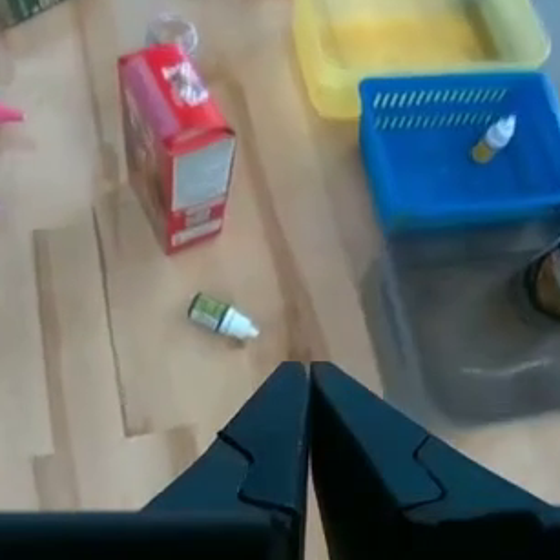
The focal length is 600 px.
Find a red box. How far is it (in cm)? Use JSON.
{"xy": [179, 134], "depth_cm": 31.1}
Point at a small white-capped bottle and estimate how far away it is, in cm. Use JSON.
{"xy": [216, 314], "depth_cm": 39.5}
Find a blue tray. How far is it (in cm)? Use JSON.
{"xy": [431, 114], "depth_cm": 46.9}
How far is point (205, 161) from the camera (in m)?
0.333
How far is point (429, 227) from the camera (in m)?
0.417
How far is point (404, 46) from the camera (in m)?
0.521
